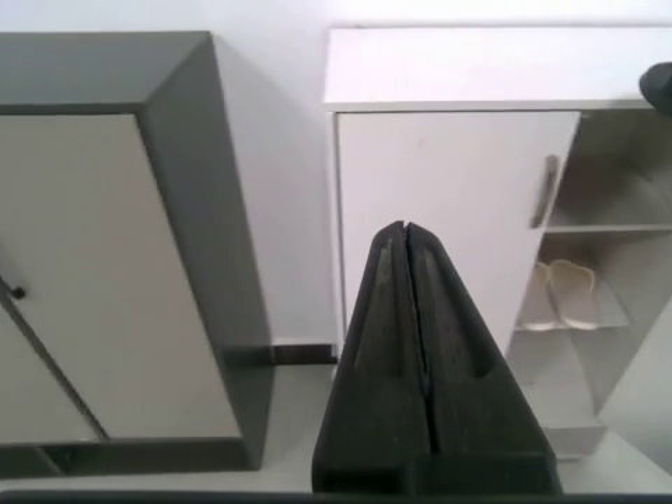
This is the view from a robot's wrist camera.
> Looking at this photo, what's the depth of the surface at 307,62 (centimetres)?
70.3 centimetres
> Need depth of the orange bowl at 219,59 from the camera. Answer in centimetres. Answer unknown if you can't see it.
unknown
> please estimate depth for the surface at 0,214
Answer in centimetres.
55.3 centimetres
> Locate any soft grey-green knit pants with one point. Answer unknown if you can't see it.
unknown
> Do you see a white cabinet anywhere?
yes
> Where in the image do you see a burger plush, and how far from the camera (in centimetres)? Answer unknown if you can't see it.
unknown
